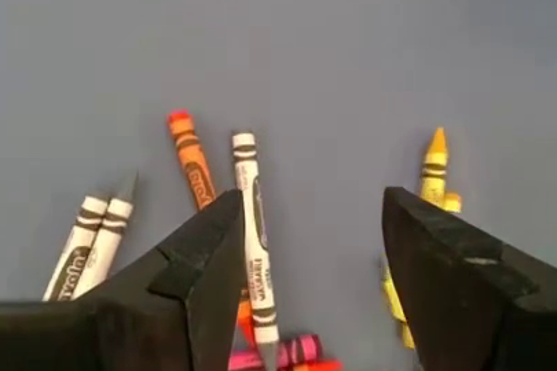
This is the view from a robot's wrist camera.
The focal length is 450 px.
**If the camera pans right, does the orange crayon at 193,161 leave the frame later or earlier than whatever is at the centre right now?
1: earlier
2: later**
1

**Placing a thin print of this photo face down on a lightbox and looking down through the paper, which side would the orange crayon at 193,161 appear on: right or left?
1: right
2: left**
1

